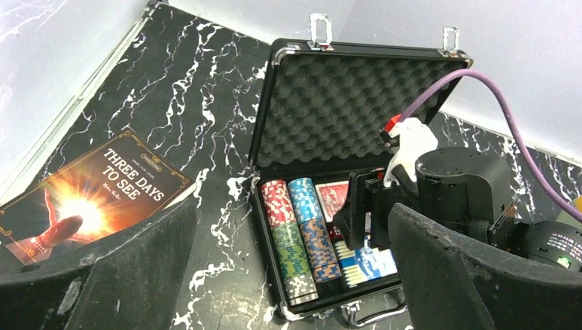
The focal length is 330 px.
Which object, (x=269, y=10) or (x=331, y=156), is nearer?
(x=331, y=156)

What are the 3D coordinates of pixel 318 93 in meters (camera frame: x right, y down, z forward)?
(0.036, -0.092, 0.424)

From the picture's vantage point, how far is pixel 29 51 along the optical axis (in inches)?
16.19

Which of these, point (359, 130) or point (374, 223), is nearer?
point (374, 223)

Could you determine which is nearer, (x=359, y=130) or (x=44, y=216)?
(x=44, y=216)

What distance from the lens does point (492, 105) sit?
749 mm

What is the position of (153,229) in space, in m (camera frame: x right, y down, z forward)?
(-0.045, 0.021, 0.107)

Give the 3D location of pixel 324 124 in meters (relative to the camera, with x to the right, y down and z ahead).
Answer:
(0.048, -0.058, 0.473)

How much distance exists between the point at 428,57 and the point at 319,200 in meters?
0.26

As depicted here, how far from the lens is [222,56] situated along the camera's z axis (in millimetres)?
641

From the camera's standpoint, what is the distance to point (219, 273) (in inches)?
17.43

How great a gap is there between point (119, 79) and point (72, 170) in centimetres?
18.3

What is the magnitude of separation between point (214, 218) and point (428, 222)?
40.3 cm

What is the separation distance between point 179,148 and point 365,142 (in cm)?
30.1

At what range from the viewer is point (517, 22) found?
59.2 cm

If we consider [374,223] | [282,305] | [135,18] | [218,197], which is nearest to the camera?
[374,223]

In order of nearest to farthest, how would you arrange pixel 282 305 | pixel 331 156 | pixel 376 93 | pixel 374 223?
pixel 374 223 < pixel 282 305 < pixel 376 93 < pixel 331 156

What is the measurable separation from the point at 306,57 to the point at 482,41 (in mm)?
461

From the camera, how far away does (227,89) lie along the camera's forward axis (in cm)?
60.5

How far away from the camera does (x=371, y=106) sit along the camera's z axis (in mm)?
476

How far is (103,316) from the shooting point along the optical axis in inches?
3.10

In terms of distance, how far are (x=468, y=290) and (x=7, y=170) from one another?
54.4 centimetres

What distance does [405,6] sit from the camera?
609 millimetres
